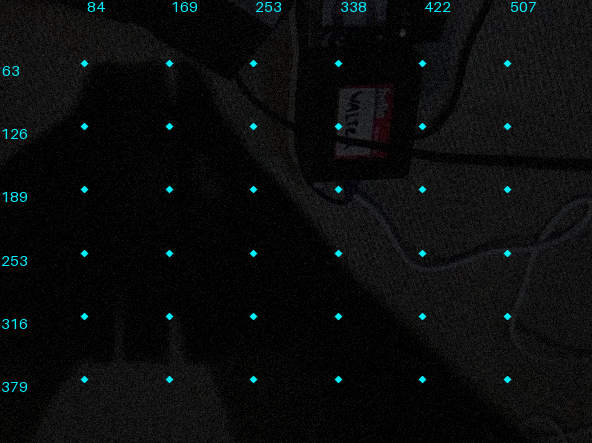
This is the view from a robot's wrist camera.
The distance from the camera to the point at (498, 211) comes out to 0.92 m.
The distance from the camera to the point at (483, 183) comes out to 0.90 m.
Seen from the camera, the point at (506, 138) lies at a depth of 0.87 m.
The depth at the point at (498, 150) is 0.87 m.
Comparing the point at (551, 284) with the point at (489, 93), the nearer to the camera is the point at (489, 93).
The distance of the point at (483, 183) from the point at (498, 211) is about 0.05 m.
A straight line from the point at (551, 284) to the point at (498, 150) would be 0.22 m long.
